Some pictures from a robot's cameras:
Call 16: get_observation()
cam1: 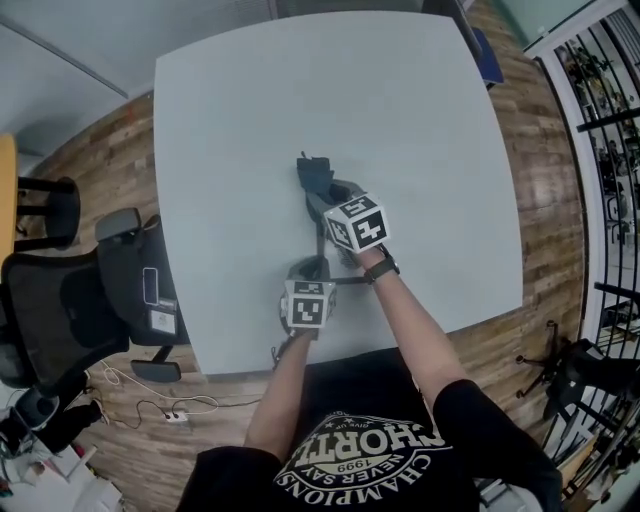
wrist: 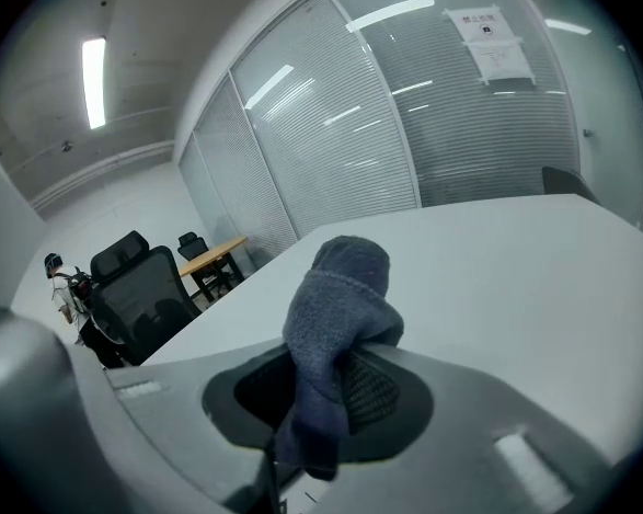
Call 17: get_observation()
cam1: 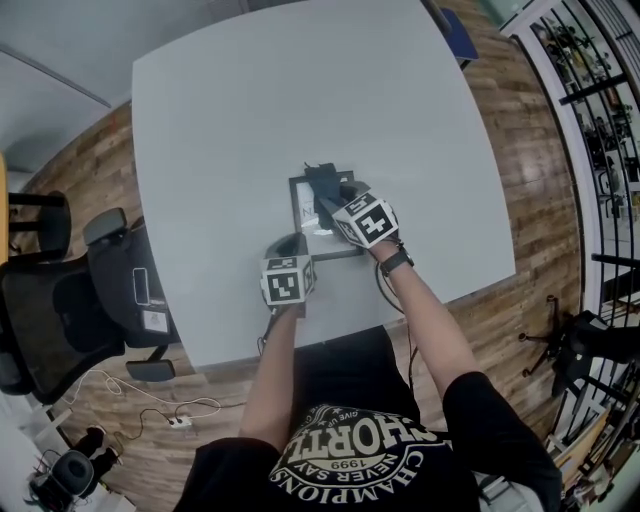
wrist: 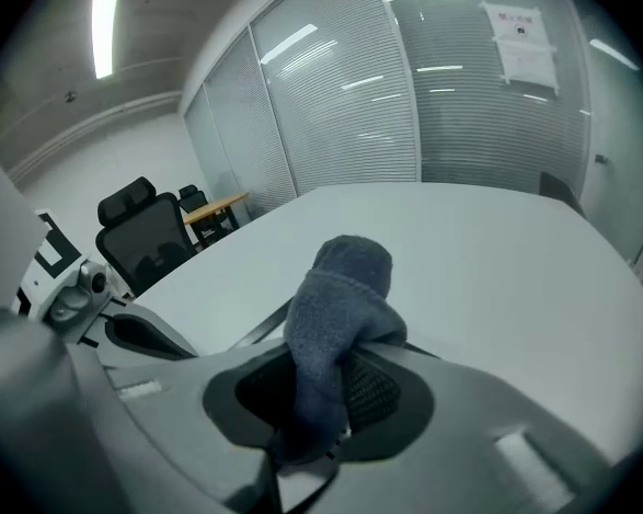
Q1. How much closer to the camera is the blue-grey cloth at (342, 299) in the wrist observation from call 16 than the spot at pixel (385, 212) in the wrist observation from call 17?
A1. 11.4 in

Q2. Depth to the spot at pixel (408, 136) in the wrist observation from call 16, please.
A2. 30.1 in

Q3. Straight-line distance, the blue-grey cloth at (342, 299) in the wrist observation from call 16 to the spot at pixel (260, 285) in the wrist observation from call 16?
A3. 14.6 in

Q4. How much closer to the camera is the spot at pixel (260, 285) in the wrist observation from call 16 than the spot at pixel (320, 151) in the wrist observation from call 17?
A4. 30.6 in

